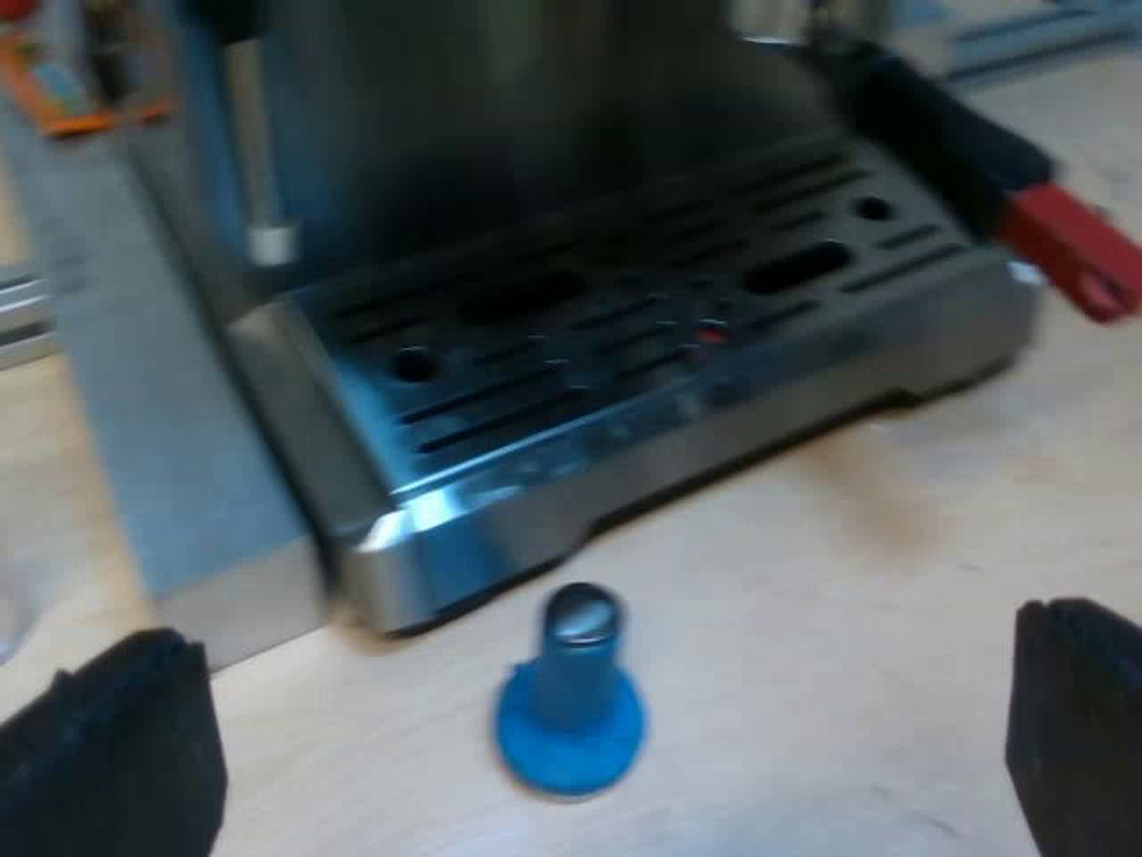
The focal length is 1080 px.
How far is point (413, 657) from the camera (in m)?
0.381
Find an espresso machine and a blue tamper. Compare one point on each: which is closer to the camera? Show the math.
Espresso machine: pixel (532, 263), depth ~ 44.4 cm
Blue tamper: pixel (568, 713), depth ~ 33.2 cm
Compare the depths: 33.2 < 44.4
Closer to the camera: blue tamper
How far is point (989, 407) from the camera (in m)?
0.483
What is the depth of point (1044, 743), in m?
0.114
